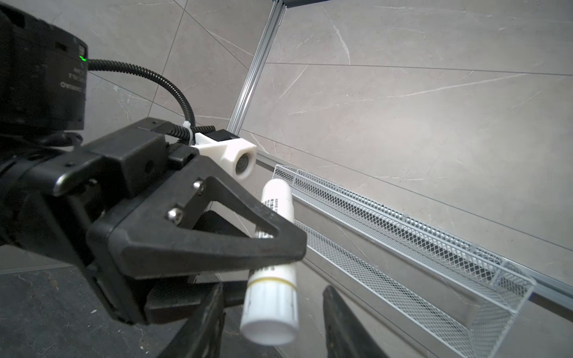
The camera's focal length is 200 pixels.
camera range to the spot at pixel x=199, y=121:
70.4 centimetres
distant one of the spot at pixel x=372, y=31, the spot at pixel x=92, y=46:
the spot at pixel x=372, y=31
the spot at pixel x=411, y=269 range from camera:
41.8 centimetres
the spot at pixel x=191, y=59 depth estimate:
62.2 centimetres
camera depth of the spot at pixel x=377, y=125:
50.4 centimetres
